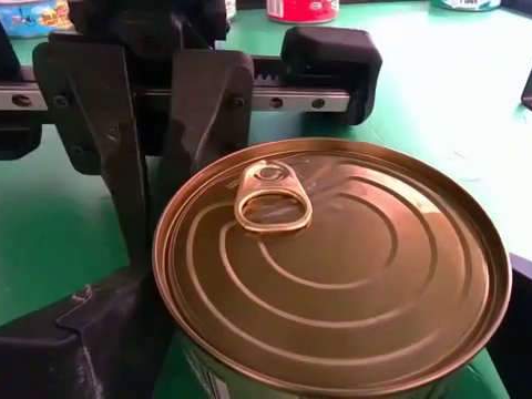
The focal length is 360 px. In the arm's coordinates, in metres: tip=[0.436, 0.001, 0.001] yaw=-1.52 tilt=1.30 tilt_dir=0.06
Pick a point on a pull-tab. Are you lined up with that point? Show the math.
Pull-tab: at (272, 200)
Spot straight below the gripper: (330, 261)
Gap right in the picture ≈ -0.016 m
Gap up in the picture ≈ 0.001 m
Picture right, in the arm's axes = (cos(yaw), sin(yaw)) = (cos(-1.52), sin(-1.52)) = (0.051, -0.999)
Picture up, in the arm's axes = (-sin(yaw), cos(yaw)) = (0.999, 0.051)
Move = gap right × picture right + gap up × picture up = -0.016 × (0.051, -0.999) + 0.001 × (0.999, 0.051) = (0.000, 0.016) m
Target = tip + move = (0.436, 0.001) + (0.000, 0.016) = (0.436, 0.017) m
Distance to move = √(0.000² + 0.016²) = 0.016 m
Lined up (within 0.02 m)? 0.016 < 0.02, so yes
